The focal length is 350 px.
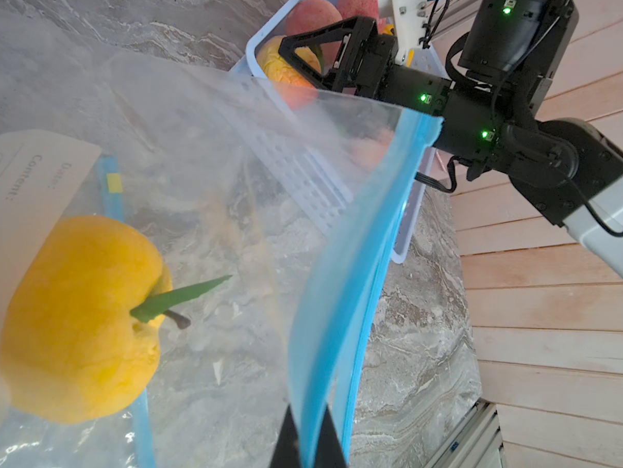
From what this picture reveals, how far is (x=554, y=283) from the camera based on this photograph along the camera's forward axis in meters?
0.600

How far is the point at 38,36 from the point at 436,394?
606mm

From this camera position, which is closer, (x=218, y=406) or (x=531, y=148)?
(x=531, y=148)

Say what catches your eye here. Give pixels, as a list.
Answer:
- blue zipper strip [355,248]
- yellow peach [82,323]

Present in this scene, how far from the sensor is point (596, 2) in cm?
52.1

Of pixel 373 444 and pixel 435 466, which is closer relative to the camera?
pixel 373 444

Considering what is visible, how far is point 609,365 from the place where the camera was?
0.568 meters

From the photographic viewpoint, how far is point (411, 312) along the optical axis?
0.521 m

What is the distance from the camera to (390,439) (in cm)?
44.9

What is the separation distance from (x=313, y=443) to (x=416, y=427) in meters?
0.487

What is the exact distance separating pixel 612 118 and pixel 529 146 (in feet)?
1.402

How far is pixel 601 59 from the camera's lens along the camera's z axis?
0.527 meters

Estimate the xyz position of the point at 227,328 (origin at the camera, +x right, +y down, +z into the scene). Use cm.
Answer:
(-7.5, 7.8, 31.0)

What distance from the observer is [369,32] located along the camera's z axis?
26.7 centimetres

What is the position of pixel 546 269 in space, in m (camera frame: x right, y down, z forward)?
(0.403, 0.056, 0.603)

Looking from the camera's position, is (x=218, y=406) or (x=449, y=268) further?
(x=449, y=268)

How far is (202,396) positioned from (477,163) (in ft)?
0.935

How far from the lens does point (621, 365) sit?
1.833 feet
